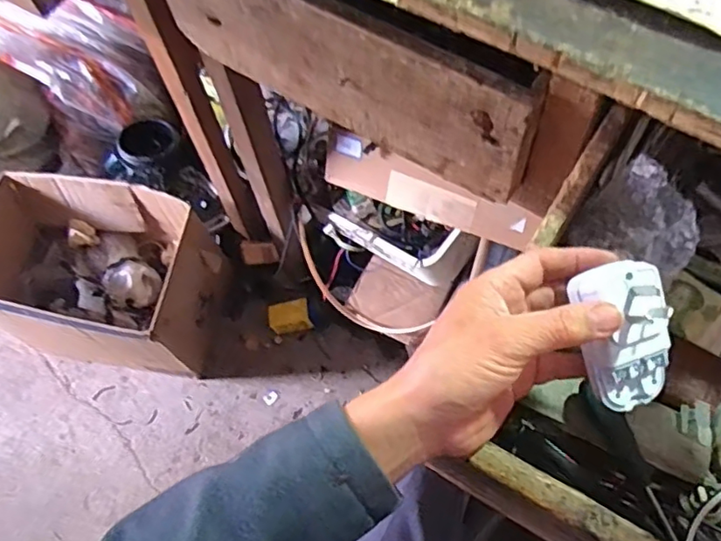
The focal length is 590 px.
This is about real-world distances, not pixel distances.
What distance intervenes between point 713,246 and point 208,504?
1.350 feet

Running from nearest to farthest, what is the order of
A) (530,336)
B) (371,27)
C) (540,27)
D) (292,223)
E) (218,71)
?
(530,336), (540,27), (371,27), (218,71), (292,223)

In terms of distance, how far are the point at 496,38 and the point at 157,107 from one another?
106.9 centimetres

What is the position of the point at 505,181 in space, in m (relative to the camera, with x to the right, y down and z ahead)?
(0.131, -0.078, 0.535)

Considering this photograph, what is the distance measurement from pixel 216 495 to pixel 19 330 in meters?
1.03

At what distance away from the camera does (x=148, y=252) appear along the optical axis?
1155mm

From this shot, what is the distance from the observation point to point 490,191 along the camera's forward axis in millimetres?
557

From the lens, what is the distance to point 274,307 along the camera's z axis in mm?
1162

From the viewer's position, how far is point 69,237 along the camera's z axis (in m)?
1.11

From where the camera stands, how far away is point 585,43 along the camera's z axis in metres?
0.38

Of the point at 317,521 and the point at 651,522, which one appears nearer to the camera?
the point at 317,521

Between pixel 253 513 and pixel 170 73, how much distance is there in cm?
69.3

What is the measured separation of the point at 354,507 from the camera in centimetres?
31.8

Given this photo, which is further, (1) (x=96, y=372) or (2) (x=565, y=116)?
(1) (x=96, y=372)

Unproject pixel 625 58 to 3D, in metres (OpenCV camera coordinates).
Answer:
(0.163, -0.128, 0.370)

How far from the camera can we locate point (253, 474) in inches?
12.63

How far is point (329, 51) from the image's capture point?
0.55 meters

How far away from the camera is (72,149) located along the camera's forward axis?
129.3 centimetres

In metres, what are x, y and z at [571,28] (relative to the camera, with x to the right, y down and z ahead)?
(0.134, -0.150, 0.385)

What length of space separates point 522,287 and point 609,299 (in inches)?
2.14

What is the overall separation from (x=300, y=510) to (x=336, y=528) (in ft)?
0.08

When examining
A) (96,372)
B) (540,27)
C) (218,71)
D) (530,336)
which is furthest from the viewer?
(96,372)

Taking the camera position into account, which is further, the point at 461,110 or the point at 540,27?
the point at 461,110
